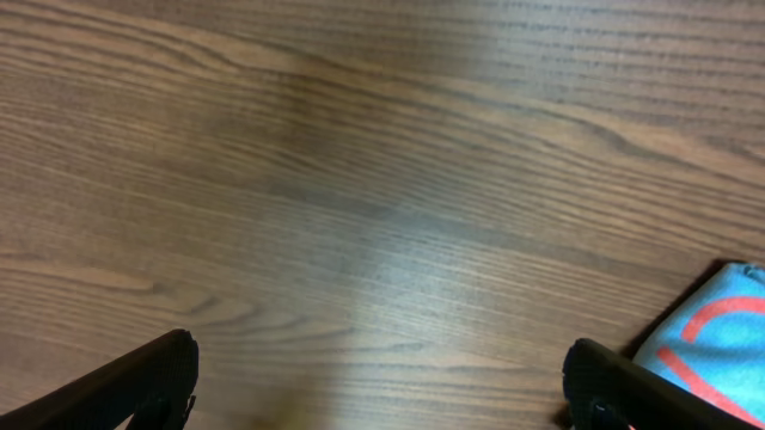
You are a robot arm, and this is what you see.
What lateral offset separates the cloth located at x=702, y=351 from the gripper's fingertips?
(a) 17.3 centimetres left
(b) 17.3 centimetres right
b
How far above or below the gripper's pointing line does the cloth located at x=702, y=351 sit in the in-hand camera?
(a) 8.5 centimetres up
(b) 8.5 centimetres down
b
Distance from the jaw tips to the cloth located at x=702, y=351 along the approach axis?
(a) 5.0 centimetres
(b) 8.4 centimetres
b
